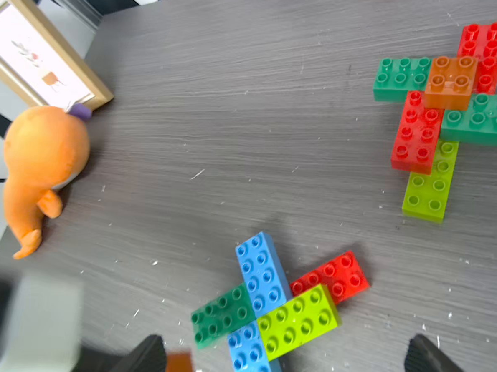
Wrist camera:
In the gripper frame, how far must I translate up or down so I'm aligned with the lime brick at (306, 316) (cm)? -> The gripper should go 9.9cm down.
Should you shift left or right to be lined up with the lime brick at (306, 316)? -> From what I can see, right.
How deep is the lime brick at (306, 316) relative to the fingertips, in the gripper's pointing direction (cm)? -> I'd say 9.5cm.
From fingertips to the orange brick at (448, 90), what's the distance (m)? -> The gap is 0.212m.
